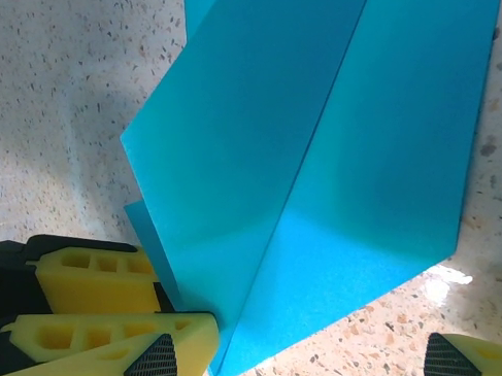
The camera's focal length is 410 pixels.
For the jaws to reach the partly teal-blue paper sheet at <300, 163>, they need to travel 0 centimeters right, 3 centimeters up and 4 centimeters forward.
